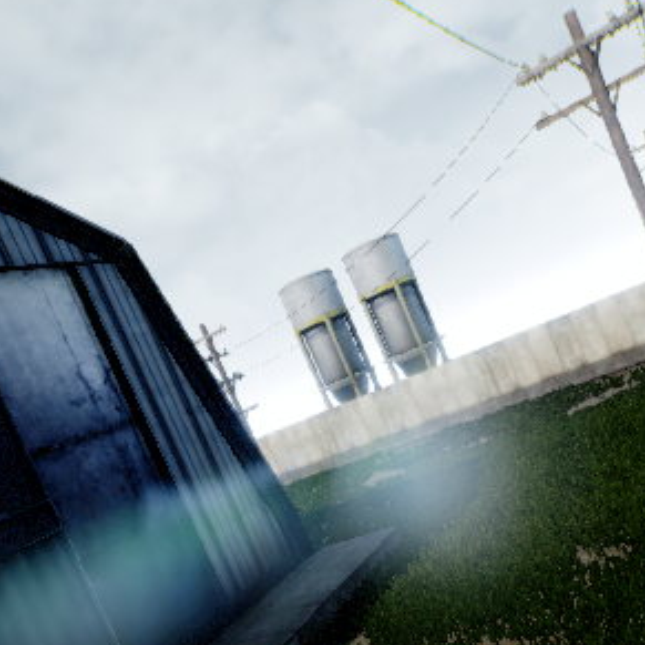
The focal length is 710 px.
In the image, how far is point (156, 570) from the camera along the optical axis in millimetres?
17368

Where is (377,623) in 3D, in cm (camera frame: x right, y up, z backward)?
(121, -663, -1466)

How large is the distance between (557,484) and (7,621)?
583 inches

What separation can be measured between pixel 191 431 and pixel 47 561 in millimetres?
6369

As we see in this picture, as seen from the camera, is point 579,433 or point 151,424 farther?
point 579,433

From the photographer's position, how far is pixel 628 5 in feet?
42.1

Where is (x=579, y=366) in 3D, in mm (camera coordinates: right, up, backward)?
(13464, -2533, -36882)

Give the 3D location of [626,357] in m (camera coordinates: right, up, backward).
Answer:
(15.40, -2.01, -35.75)

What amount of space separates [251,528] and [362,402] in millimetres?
22547

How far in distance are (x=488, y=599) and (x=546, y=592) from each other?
114cm

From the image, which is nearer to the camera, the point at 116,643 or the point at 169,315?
the point at 116,643

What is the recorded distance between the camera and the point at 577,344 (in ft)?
121

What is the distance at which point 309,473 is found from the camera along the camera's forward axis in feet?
149

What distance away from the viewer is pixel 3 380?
1629cm

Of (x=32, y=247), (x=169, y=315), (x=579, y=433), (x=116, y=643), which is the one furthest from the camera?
(x=579, y=433)

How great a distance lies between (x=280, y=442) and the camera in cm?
4611

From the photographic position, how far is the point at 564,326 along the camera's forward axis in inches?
1458

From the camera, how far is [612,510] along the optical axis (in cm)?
1598

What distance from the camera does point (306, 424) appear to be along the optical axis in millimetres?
44992

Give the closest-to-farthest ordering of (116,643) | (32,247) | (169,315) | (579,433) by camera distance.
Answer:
(116,643)
(32,247)
(169,315)
(579,433)

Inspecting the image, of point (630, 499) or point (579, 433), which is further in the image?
point (579, 433)

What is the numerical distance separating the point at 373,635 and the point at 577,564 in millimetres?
4696

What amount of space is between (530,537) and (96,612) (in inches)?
406
